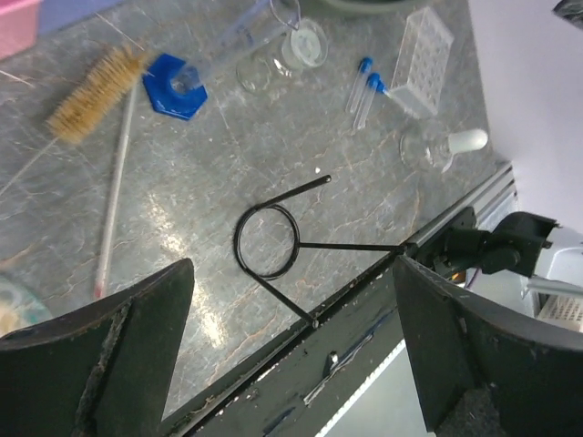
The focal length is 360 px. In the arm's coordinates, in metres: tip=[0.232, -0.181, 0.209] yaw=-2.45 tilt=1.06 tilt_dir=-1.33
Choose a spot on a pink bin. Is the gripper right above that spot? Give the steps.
Pink bin: pixel (19, 23)
Where the gripper would land: (154, 247)
Offset right in the picture ≈ -0.094 m
Offset up in the picture ≈ 0.137 m
Picture right, in the arm's axes = (cos(yaw), sin(yaw)) = (cos(-2.45), sin(-2.45)) = (-0.770, -0.638)
Picture up, in the arm's axes = (-sin(yaw), cos(yaw)) = (0.638, -0.770)
Move = offset right · picture right + offset up · picture up = -0.094 · (-0.770, -0.638) + 0.137 · (0.638, -0.770) = (0.160, -0.046) m
Target = tip + move = (0.232, -0.181) + (0.160, -0.046) = (0.392, -0.227) m
Length of the move = √(0.160² + (-0.046)²) = 0.166 m
Lined up (within 0.02 m)? 0.166 ≥ 0.02, so no
